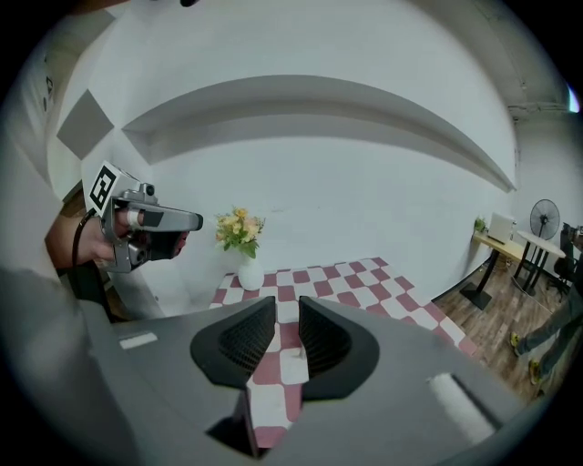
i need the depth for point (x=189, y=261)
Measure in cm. 59.9 cm.
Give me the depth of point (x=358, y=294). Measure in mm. 457 mm.
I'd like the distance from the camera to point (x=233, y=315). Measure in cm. 6.8 cm.
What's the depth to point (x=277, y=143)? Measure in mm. 478 mm.
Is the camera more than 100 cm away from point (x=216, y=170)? Nope.
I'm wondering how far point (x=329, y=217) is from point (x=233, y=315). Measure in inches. 22.3 in.
